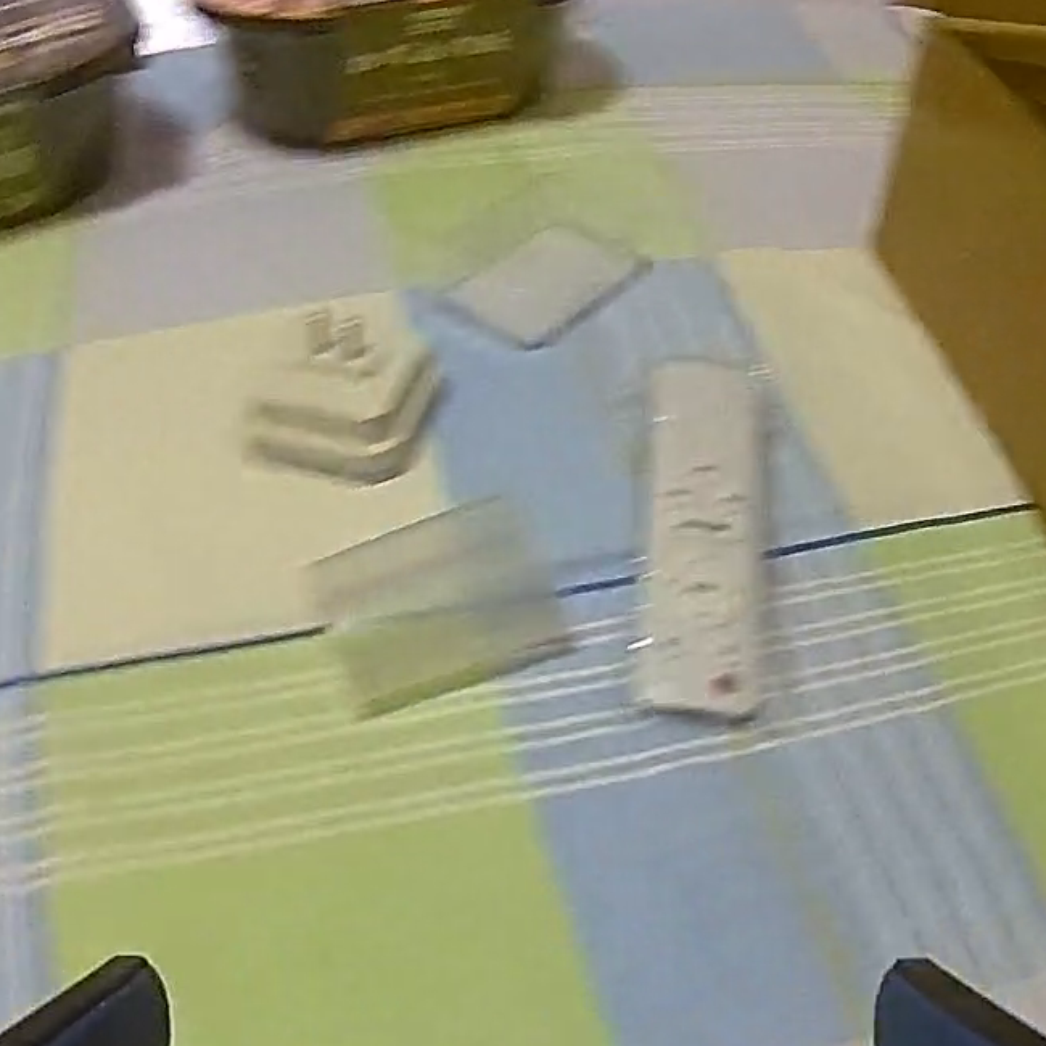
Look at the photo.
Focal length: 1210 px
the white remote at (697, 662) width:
40 millimeters
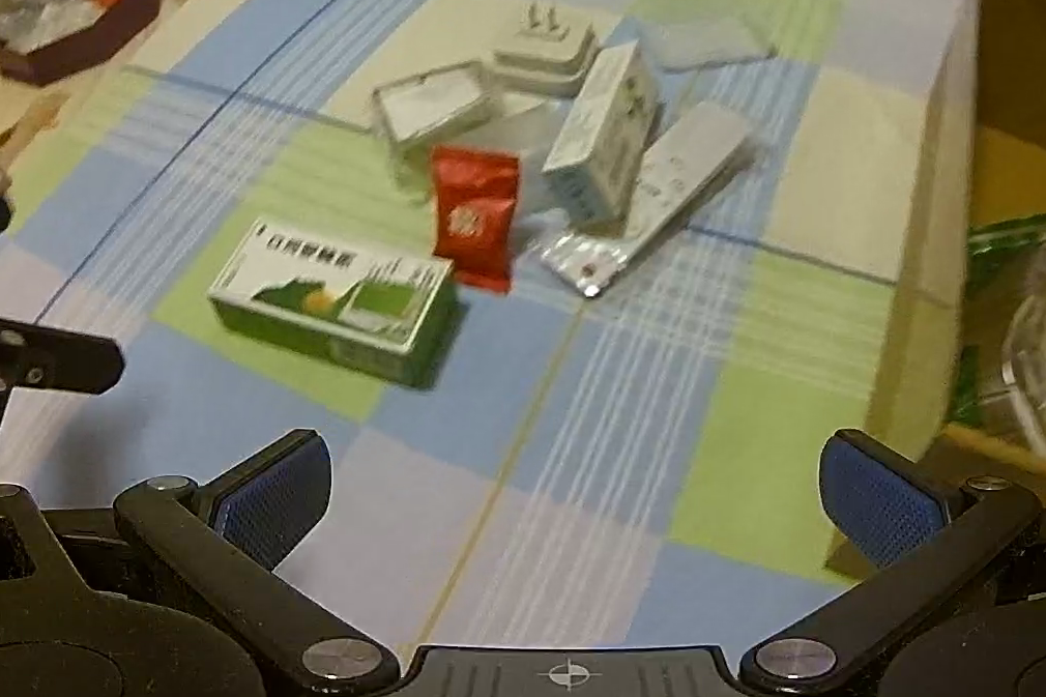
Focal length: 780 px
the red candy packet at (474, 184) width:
38 millimeters
